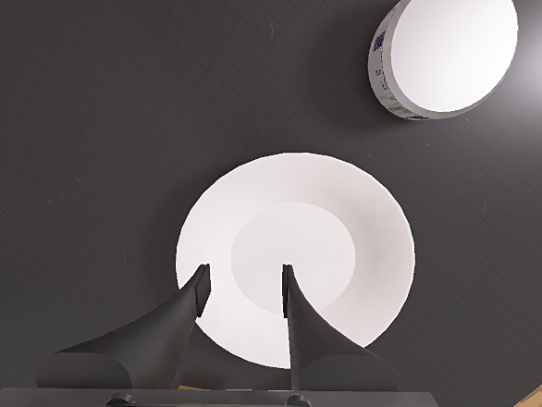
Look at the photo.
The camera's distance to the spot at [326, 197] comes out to 8.8 in.
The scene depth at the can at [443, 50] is 6.7 in.
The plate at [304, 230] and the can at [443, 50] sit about 6.2 in from each other.
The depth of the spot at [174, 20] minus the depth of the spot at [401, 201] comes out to -1.3 in.
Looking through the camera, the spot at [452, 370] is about 10.9 in away.
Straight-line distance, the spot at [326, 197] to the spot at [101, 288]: 8.9 in.
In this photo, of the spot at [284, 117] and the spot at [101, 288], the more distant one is the spot at [101, 288].
